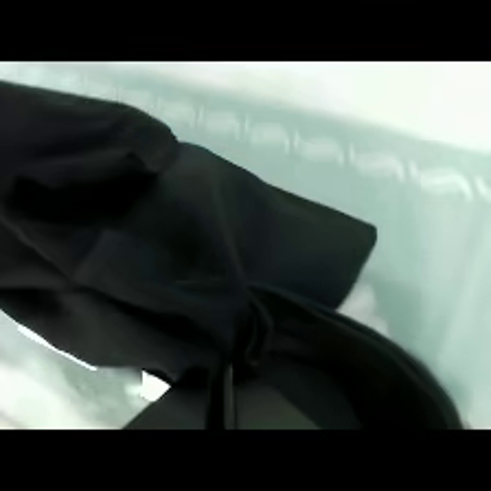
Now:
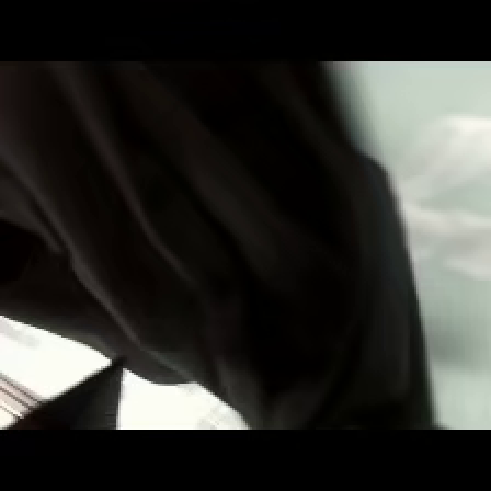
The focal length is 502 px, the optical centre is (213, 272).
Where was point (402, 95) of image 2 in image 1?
[464, 353]
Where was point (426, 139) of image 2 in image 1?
[470, 374]
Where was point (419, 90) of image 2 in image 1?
[473, 355]
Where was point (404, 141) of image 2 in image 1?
[459, 371]
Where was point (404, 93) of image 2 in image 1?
[466, 353]
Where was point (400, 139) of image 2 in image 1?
[457, 370]
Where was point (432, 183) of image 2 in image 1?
[467, 393]
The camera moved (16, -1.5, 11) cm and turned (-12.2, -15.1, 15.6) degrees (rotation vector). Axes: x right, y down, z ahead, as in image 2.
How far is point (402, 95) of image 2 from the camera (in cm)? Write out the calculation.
Match in image 1: (464, 353)
Lens distortion: small
Corrected for the turn = (464, 353) rotated by (12.2, 15.1, -15.6) degrees = (660, 146)
Parallax in x = 660 - 402 = 258 px
Pixels from centre = 660 - 213 = 447 px
Depth = (focal length × move right - pixels from centre × move ahead) / parallax = (502 × 16 - 447 × 11) / 258 = (8032 - 4917) / 258 = 3115 / 258 = 12.1 cm
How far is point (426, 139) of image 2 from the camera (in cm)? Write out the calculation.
Match in image 1: (470, 374)
Lens distortion: small
Corrected for the turn = (470, 374) rotated by (12.2, 15.1, -15.6) degrees = (672, 169)
Parallax in x = 672 - 426 = 246 px
Pixels from centre = 672 - 213 = 459 px
Depth = (focal length × move right - pixels from centre × move ahead) / parallax = (502 × 16 - 459 × 11) / 246 = (8032 - 5049) / 246 = 2983 / 246 = 12.1 cm
